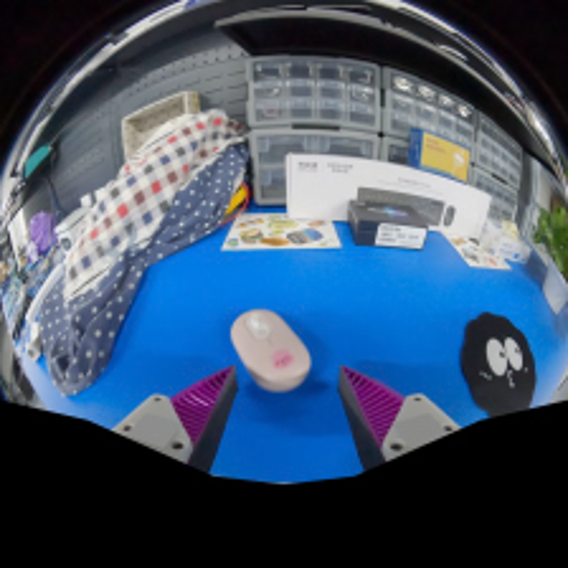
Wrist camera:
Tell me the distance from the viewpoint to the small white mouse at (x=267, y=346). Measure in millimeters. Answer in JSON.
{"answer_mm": 202}

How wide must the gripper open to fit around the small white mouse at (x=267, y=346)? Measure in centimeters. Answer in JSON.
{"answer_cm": 5.7}

